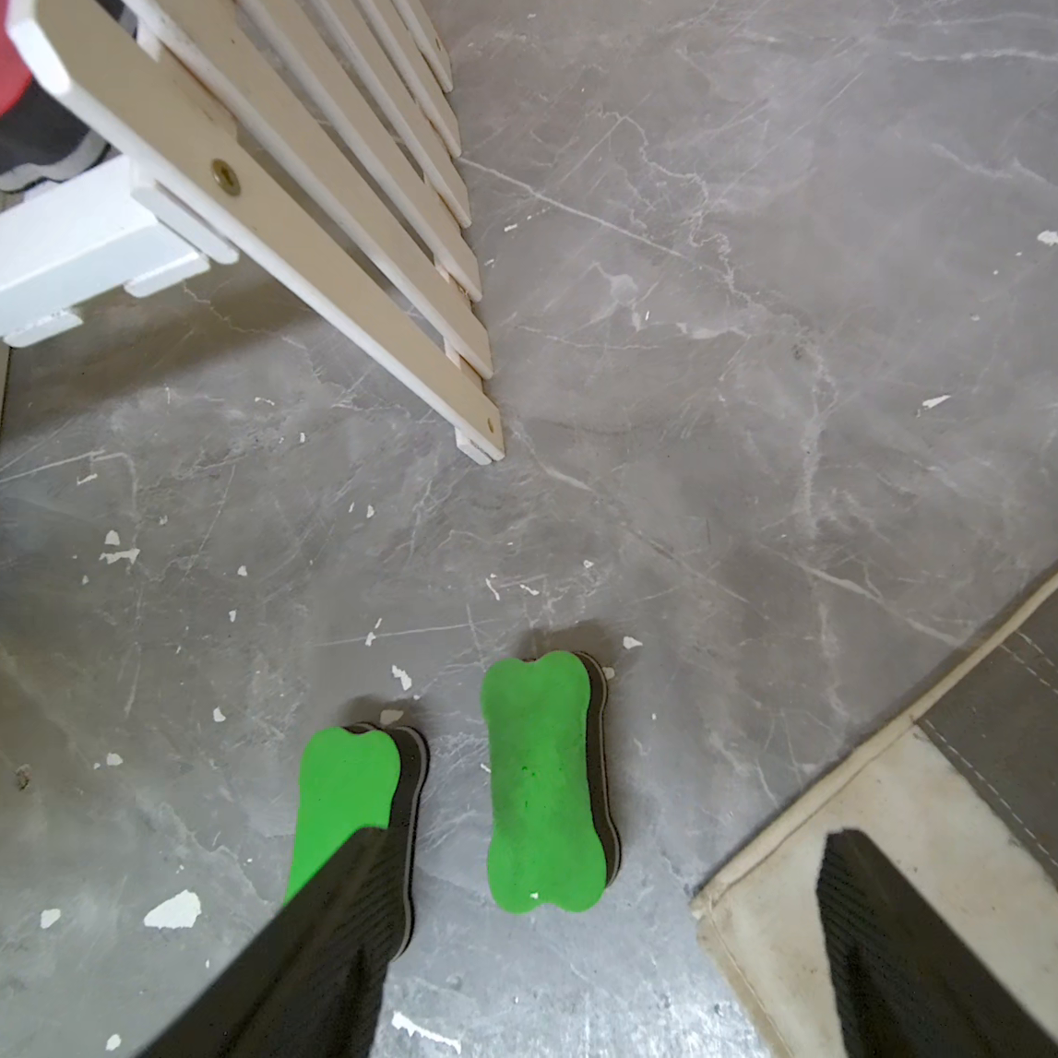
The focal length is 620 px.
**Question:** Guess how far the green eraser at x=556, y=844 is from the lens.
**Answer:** About 0.191 m.

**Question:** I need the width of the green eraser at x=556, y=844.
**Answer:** About 0.037 m.

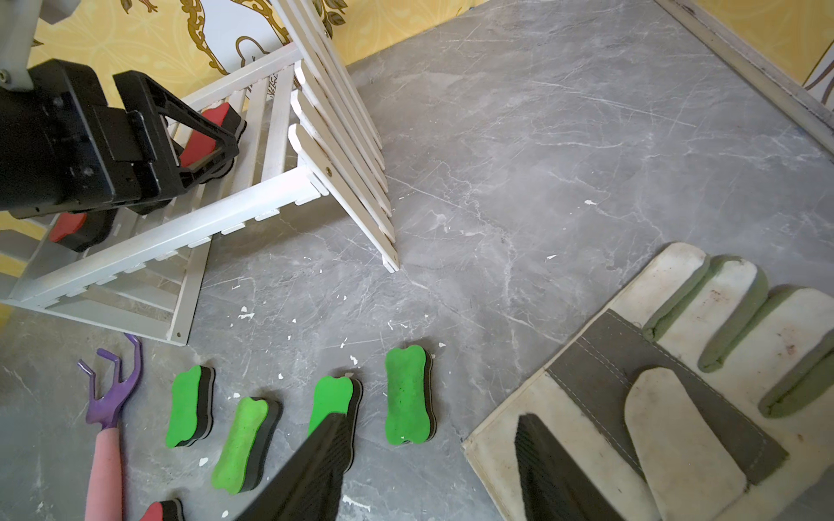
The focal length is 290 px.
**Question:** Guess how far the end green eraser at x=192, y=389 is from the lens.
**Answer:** About 0.310 m.

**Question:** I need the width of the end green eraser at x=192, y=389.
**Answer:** About 0.041 m.

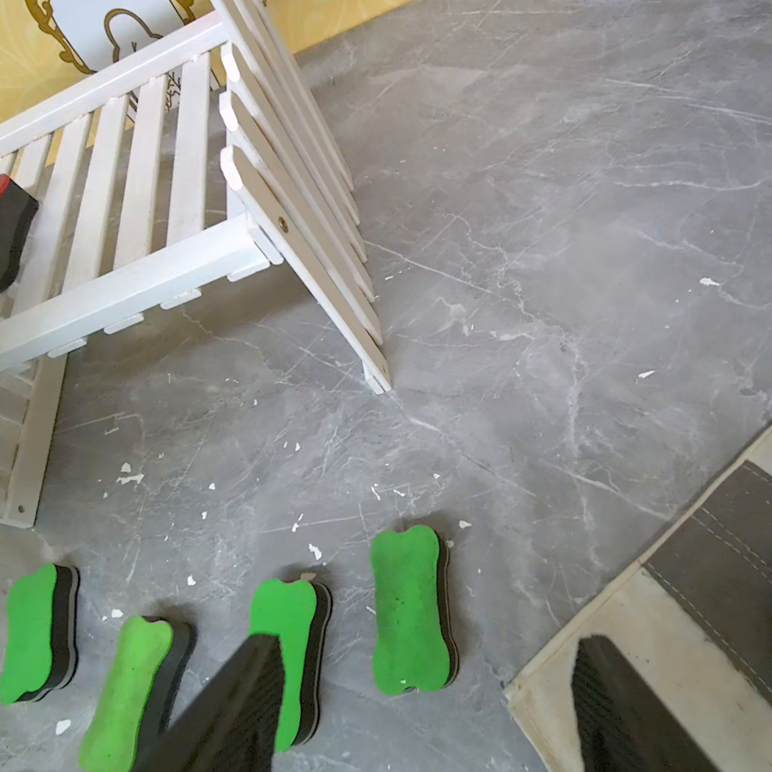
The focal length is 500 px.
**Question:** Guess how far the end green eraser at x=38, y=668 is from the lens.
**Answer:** About 0.292 m.

